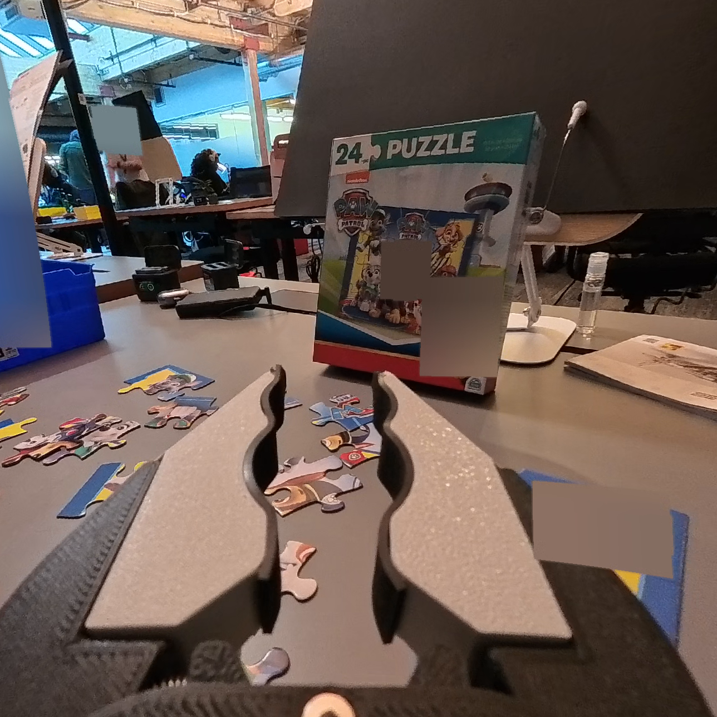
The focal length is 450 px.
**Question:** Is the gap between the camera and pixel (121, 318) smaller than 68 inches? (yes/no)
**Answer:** yes

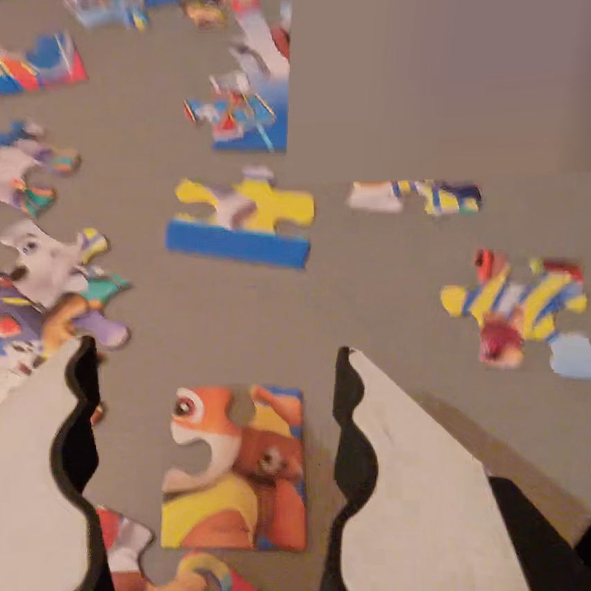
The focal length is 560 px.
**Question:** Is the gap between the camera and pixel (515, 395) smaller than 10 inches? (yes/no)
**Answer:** yes

